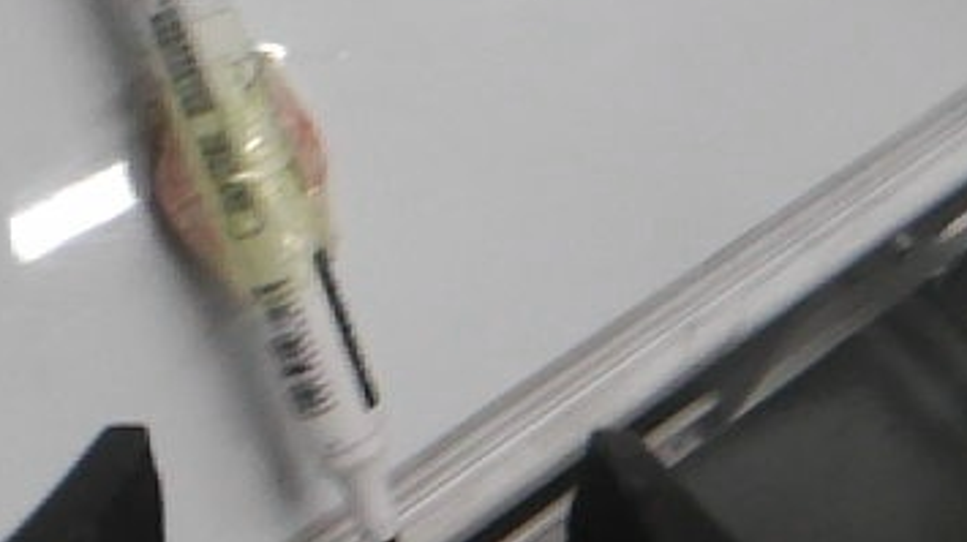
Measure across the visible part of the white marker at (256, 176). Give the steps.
Actual size ≈ 1.7 cm
Edges: (205, 196), (299, 160)
Apparent size = √((299 − 205)² + (196 − 160)²) = 101 px
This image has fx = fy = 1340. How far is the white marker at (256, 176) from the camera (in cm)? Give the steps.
Depth = focal length × actual size ÷ apparent size = 1340 × 1.7 ÷ 101 = 22.6 cm
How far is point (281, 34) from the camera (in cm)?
24.5
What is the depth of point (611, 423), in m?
0.277
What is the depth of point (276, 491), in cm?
25.0
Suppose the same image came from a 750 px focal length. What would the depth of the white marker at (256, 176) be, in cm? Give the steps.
Depth = focal length × actual size ÷ apparent size = 750 × 1.7 ÷ 101 = 12.6 cm
